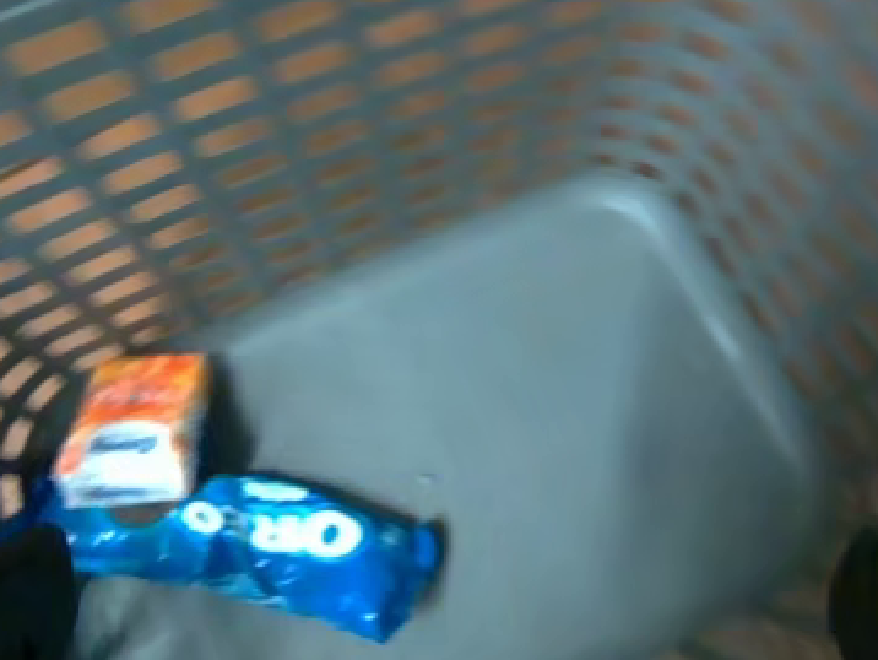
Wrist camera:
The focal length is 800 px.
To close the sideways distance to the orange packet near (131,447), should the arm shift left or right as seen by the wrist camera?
left
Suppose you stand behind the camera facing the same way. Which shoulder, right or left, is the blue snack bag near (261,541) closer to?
left
